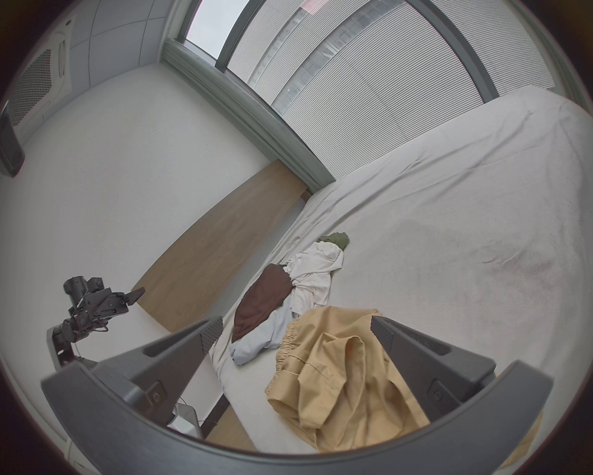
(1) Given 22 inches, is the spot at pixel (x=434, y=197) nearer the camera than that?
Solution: Yes
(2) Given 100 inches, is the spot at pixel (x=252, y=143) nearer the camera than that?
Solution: Yes
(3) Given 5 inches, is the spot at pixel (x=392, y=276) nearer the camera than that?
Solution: No
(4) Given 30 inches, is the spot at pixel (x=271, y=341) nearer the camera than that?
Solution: Yes
